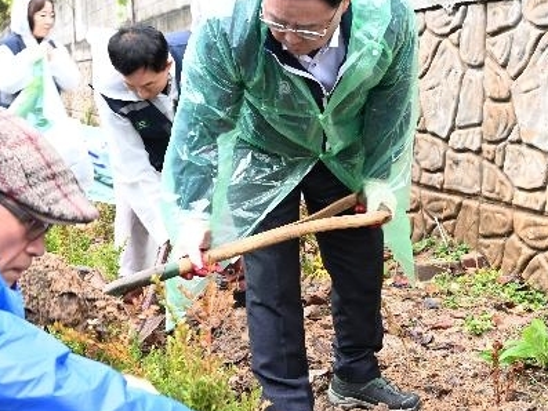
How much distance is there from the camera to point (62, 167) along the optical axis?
6.87ft

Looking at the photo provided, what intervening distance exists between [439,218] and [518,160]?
1.07 m

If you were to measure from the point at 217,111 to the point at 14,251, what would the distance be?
4.49 feet

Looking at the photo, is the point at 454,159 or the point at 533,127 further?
the point at 454,159

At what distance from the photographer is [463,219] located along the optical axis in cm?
597

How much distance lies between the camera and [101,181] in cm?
595

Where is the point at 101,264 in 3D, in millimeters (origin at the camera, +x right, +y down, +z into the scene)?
(-1175, 407, 6746)

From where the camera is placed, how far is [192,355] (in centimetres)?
277

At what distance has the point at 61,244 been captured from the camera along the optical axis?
24.8 feet

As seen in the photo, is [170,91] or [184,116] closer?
[184,116]

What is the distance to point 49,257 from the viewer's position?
617cm

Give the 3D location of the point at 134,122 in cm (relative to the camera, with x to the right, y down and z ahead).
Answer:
(-68, -42, 486)

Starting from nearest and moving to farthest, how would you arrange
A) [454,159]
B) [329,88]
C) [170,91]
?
[329,88] < [170,91] < [454,159]

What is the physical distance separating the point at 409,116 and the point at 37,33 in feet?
14.4

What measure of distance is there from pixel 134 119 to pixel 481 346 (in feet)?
6.72

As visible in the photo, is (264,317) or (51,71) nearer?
(264,317)

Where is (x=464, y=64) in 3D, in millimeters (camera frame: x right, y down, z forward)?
(1190, -886, 5827)

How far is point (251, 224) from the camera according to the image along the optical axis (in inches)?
144

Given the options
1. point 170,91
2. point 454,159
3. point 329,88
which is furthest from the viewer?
point 454,159

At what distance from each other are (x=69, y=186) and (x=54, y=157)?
0.23 ft

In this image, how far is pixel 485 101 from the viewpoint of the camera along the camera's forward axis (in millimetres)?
5623

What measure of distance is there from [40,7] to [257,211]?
4.28 meters

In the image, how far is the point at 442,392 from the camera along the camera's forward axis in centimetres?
404
